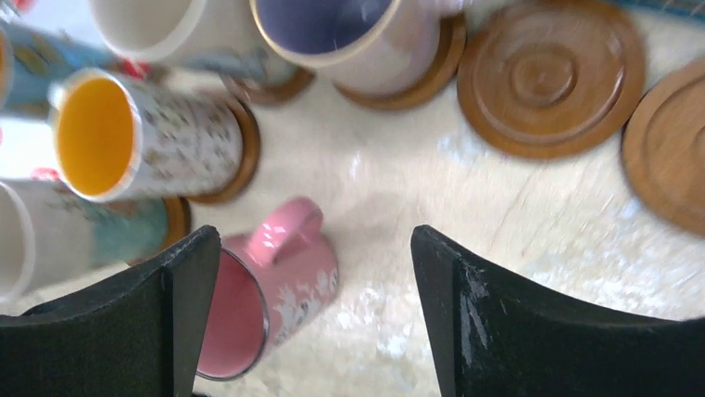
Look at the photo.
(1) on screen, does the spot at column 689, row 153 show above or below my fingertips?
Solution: above
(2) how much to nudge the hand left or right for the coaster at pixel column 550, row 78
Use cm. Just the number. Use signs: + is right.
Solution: 15.3
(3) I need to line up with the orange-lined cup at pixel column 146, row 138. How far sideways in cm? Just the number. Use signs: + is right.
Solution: -10.9
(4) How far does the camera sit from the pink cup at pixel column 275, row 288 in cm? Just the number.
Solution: 24.4
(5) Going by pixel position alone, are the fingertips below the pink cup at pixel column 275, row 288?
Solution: no
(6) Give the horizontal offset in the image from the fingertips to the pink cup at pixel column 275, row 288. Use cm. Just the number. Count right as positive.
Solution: -2.5
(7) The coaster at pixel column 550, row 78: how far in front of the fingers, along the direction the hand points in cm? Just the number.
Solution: 13.9
